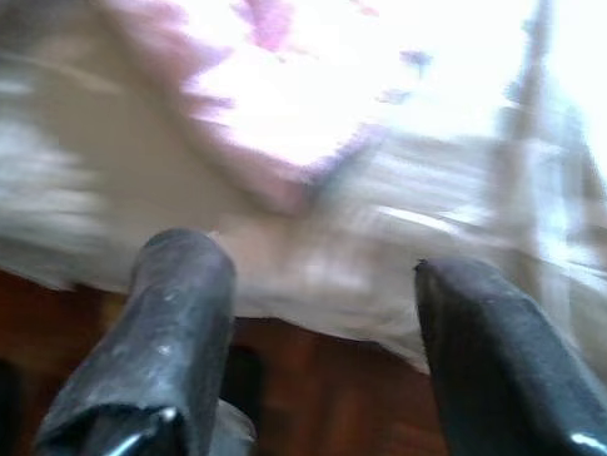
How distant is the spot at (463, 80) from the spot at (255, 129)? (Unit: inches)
4.2 in

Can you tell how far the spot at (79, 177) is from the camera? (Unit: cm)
24.1 cm

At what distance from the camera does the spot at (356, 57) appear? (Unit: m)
0.232 m

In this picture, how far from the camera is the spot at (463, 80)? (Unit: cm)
24.5 cm

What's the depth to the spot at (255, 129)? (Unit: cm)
21.4 cm

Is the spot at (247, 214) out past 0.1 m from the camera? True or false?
true

